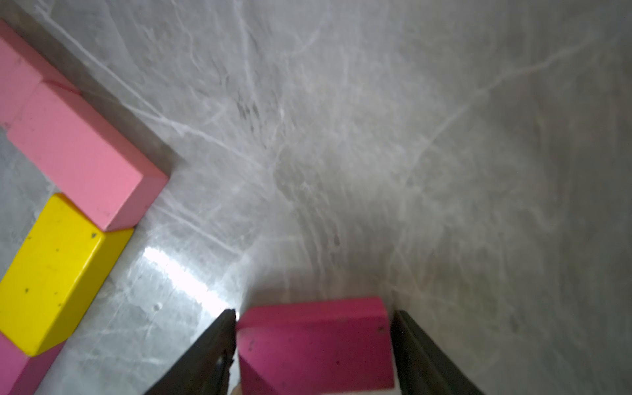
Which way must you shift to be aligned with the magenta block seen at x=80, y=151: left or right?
Left.
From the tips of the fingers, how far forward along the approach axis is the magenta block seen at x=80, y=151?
0.027 meters.
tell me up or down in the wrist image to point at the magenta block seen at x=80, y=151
Up.
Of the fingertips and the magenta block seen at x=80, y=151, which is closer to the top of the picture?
The magenta block seen at x=80, y=151.
